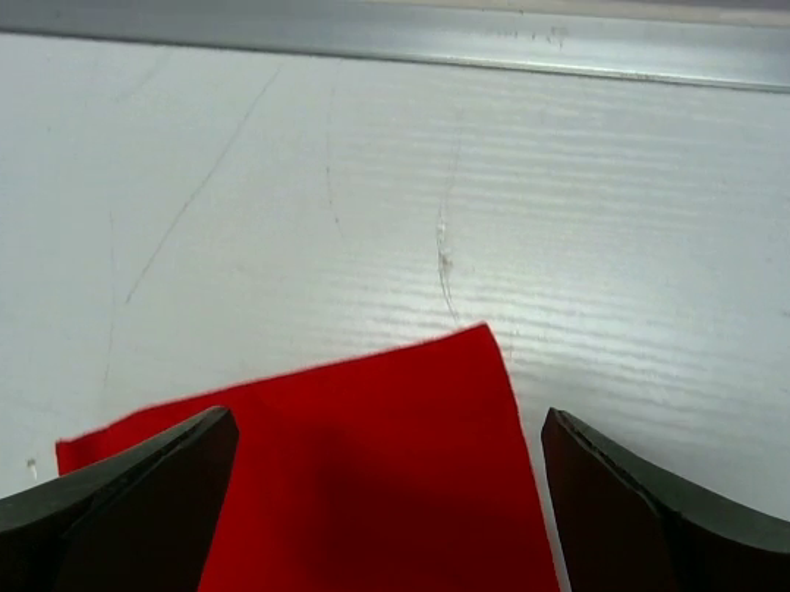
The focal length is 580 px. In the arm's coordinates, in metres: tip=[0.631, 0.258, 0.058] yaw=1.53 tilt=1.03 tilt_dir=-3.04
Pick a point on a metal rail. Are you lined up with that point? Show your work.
Metal rail: pixel (412, 47)
Spot straight below the gripper: (415, 425)
Error right in the image ≈ -0.001 m
Error up in the image ≈ 0.126 m
Image right, in the arm's axes = (cos(yaw), sin(yaw)) = (cos(1.53), sin(1.53)) = (0.041, 0.999)
Image up, in the arm's axes = (-sin(yaw), cos(yaw)) = (-0.999, 0.041)
Move = error right × image right + error up × image up = -0.001 × (0.041, 0.999) + 0.126 × (-0.999, 0.041) = (-0.126, 0.004) m
Target = tip + move = (0.631, 0.258) + (-0.126, 0.004) = (0.505, 0.262) m
Distance to move = √((-0.126)² + 0.004²) = 0.126 m
Lined up (within 0.02 m)? 0.126 ≥ 0.02, so no
